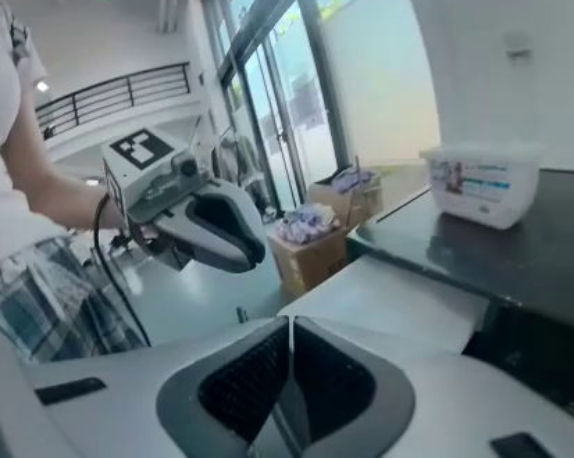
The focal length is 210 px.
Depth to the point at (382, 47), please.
Around 39.5 inches.

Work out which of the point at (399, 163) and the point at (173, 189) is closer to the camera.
The point at (173, 189).

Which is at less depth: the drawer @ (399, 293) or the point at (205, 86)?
The drawer @ (399, 293).

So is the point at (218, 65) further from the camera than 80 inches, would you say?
Yes.

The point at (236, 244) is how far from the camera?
Around 6.9 inches.

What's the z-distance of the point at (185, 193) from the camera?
Around 8.3 inches.

